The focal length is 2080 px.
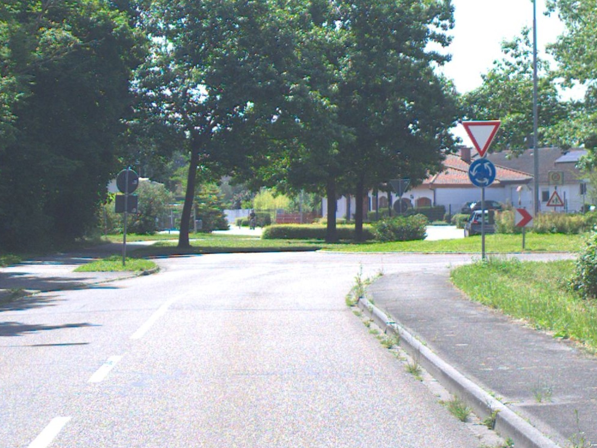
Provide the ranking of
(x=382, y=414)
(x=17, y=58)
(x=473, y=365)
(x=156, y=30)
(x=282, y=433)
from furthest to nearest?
(x=156, y=30) → (x=17, y=58) → (x=473, y=365) → (x=382, y=414) → (x=282, y=433)

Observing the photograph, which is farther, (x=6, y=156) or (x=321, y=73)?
(x=321, y=73)

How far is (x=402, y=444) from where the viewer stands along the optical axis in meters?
13.3

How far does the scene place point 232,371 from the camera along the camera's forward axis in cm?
1872

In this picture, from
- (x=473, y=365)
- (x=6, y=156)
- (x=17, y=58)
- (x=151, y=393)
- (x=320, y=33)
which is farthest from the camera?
(x=320, y=33)

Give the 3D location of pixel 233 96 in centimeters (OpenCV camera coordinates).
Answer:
(-218, -420, 6914)

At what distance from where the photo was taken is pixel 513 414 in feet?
47.1

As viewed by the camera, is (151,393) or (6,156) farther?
(6,156)

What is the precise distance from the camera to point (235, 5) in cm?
7025

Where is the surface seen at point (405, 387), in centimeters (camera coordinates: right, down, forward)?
(90, 136, 1750)

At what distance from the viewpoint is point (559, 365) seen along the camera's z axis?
1796 centimetres

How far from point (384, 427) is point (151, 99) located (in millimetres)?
56279

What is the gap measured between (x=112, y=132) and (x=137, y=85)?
66.9 inches

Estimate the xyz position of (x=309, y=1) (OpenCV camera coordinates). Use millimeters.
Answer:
(374, -7714, 72616)

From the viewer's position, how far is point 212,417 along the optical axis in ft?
48.2

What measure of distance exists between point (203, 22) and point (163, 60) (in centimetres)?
608

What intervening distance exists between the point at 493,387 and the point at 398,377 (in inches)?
90.1

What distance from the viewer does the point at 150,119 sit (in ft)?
227

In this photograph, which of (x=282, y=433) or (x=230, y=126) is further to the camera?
(x=230, y=126)

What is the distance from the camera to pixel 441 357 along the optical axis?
19933mm

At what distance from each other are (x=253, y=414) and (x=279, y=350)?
6791 millimetres

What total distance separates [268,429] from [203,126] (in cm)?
6096

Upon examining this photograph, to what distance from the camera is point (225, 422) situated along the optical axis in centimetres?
1453
